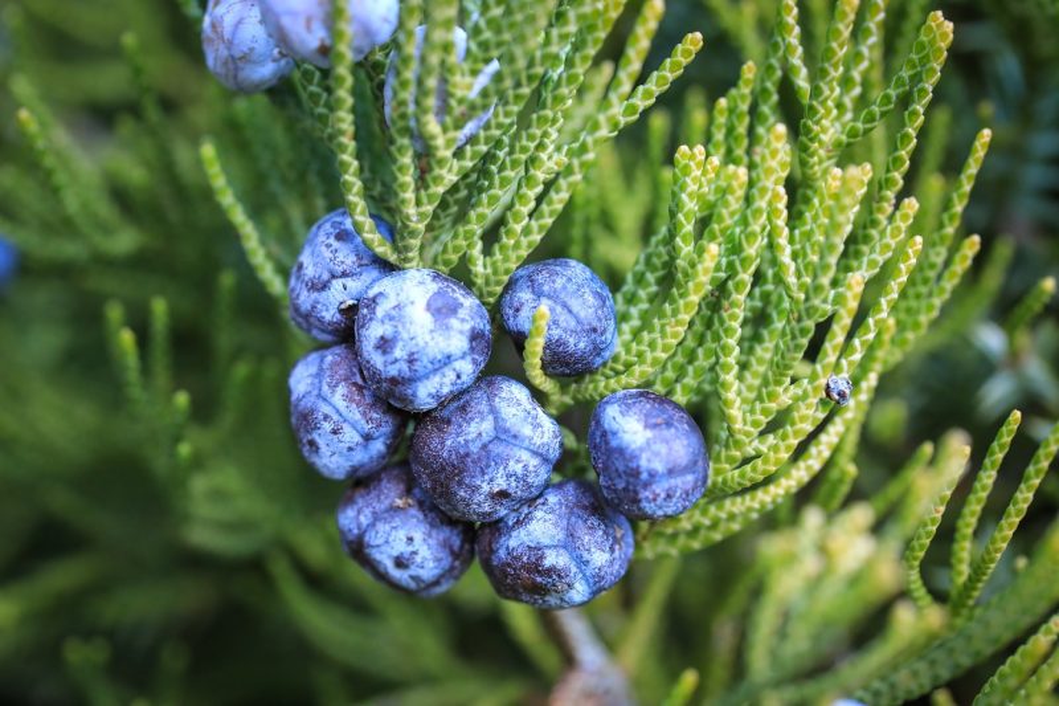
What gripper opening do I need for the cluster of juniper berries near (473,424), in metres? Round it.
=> Something like 0.02 metres.
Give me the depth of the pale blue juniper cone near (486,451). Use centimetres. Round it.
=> It's roughly 8 centimetres from the lens.
